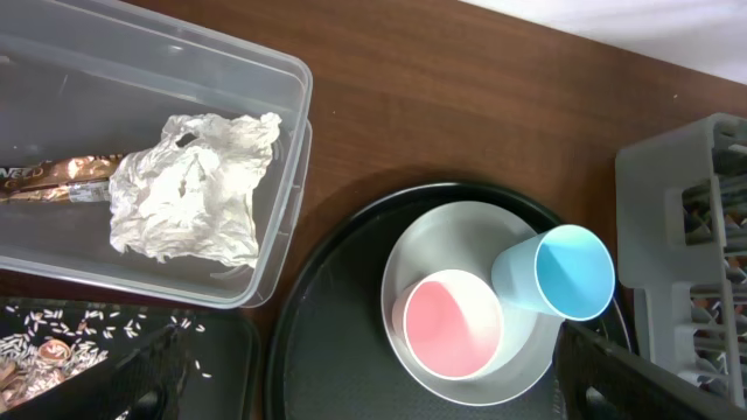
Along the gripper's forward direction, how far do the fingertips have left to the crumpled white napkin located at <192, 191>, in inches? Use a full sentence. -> For the fingertips to be even with the crumpled white napkin located at <192, 191>, the arm must advance 8 inches.
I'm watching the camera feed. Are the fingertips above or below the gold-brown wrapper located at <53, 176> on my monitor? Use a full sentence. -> In the picture, the fingertips are below the gold-brown wrapper located at <53, 176>.
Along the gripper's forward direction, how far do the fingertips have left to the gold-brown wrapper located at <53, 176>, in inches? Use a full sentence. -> For the fingertips to be even with the gold-brown wrapper located at <53, 176>, the arm must advance 8 inches.
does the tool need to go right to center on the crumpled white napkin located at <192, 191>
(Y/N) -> N
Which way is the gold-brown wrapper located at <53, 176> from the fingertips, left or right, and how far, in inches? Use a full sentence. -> I need to move sideways to line up with the gold-brown wrapper located at <53, 176>, and the move is 10 inches left.
